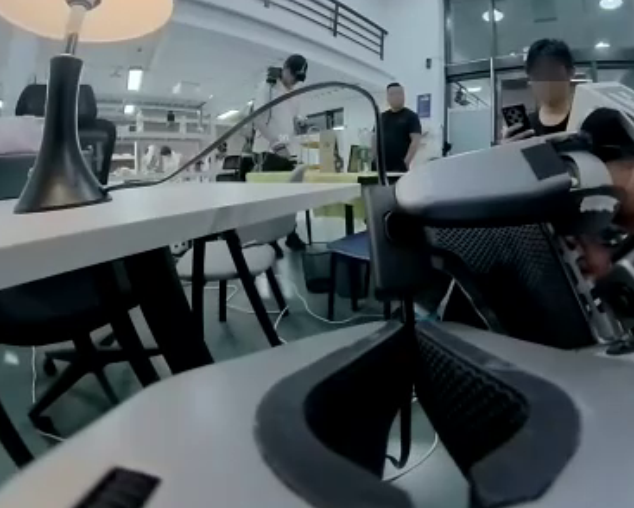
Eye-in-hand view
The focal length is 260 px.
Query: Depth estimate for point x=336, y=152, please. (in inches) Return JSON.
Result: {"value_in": 59.8}
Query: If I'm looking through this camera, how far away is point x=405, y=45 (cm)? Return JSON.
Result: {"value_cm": 373.3}
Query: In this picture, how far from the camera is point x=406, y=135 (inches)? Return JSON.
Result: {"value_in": 90.9}
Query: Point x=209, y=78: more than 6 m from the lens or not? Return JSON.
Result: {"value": false}
